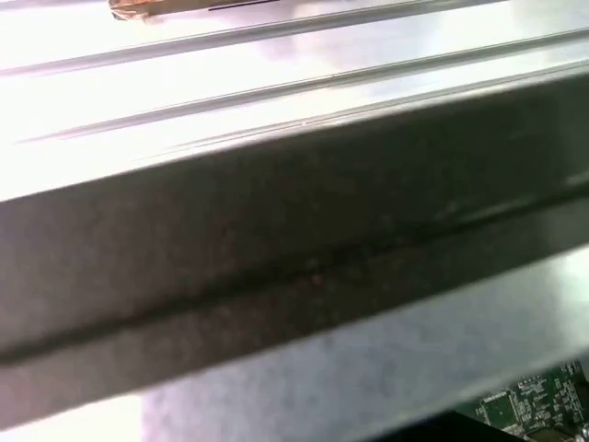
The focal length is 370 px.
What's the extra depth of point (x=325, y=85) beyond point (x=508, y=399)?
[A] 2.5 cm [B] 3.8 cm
[B] 3.8 cm

